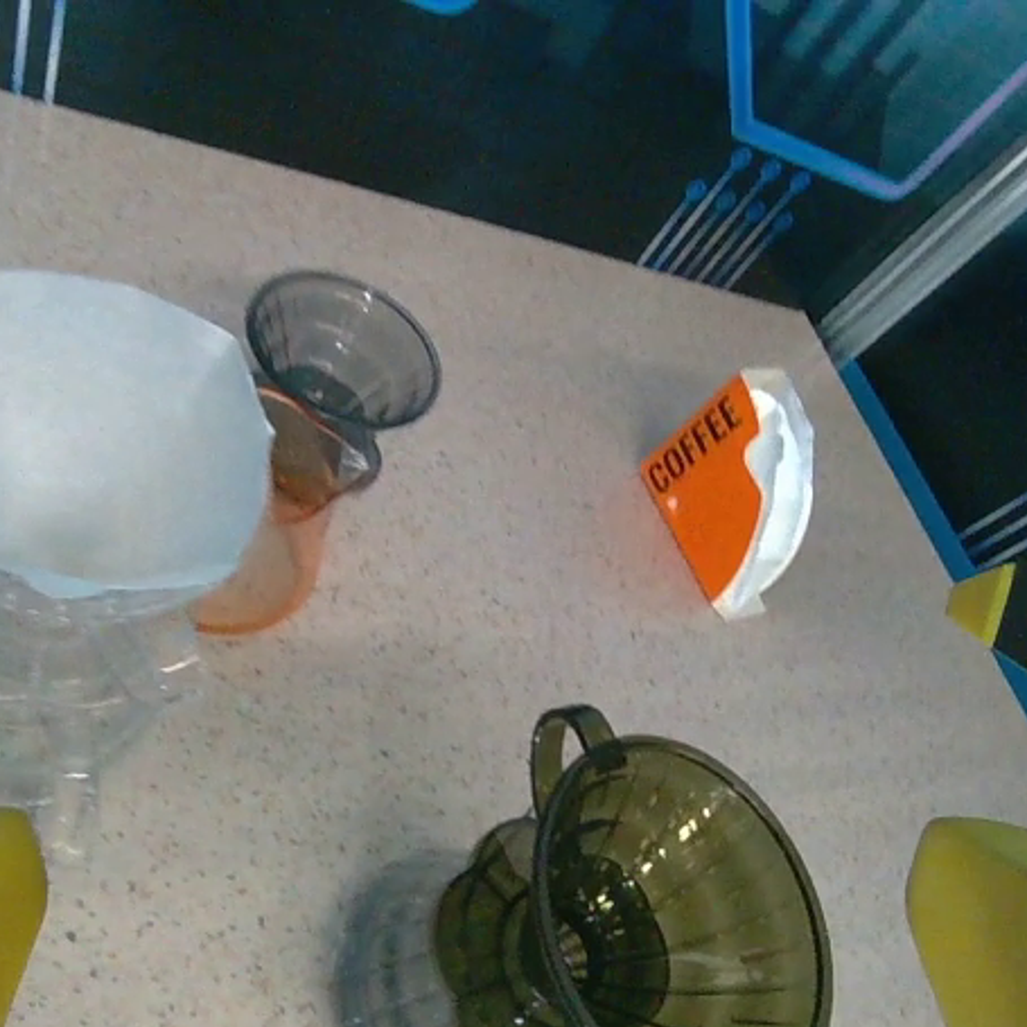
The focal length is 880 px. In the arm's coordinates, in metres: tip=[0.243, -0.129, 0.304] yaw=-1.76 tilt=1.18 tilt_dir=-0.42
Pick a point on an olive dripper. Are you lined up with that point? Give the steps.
Olive dripper: pixel (662, 915)
Spot straight below the gripper: below the image
Gap right in the image ≈ 0.163 m
Gap up in the image ≈ 0.051 m
Image right, in the arm's axes = (cos(yaw), sin(yaw)) = (cos(-1.76), sin(-1.76)) = (-0.188, -0.982)
Image up, in the arm's axes = (-sin(yaw), cos(yaw)) = (0.982, -0.188)
Move = gap right * image right + gap up * image up = 0.163 * (-0.188, -0.982) + 0.051 * (0.982, -0.188) = (0.019, -0.170) m
Target = tip + move = (0.243, -0.129) + (0.019, -0.170) = (0.262, -0.299) m
Length of the move = sqrt(0.019^2 + (-0.170)^2) = 0.171 m
Lined up (within 0.02 m)? 0.171 >= 0.02, so no
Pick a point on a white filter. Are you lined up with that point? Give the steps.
White filter: pixel (66, 429)
Spot straight below the gripper: below the image
Gap right in the image ≈ -0.062 m
Gap up in the image ≈ 0.138 m
Image right, in the arm's axes = (cos(yaw), sin(yaw)) = (cos(-1.76), sin(-1.76)) = (-0.188, -0.982)
Image up, in the arm's axes = (-sin(yaw), cos(yaw)) = (0.982, -0.188)
Move = gap right * image right + gap up * image up = -0.062 * (-0.188, -0.982) + 0.138 * (0.982, -0.188) = (0.147, 0.035) m
Target = tip + move = (0.243, -0.129) + (0.147, 0.035) = (0.390, -0.094) m
Length of the move = sqrt(0.147^2 + 0.035^2) = 0.151 m
Lined up (within 0.02 m)? 0.151 >= 0.02, so no
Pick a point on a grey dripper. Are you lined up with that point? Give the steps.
Grey dripper: pixel (341, 350)
Spot straight below the gripper: below the image
Gap right in the image ≈ 0.044 m
Gap up in the image ≈ 0.351 m
Image right, in the arm's axes = (cos(yaw), sin(yaw)) = (cos(-1.76), sin(-1.76)) = (-0.188, -0.982)
Image up, in the arm's axes = (-sin(yaw), cos(yaw)) = (0.982, -0.188)
Move = gap right * image right + gap up * image up = 0.044 * (-0.188, -0.982) + 0.351 * (0.982, -0.188) = (0.336, -0.109) m
Target = tip + move = (0.243, -0.129) + (0.336, -0.109) = (0.579, -0.238) m
Length of the move = sqrt(0.336^2 + (-0.109)^2) = 0.353 m
Lined up (within 0.02 m)? 0.353 >= 0.02, so no
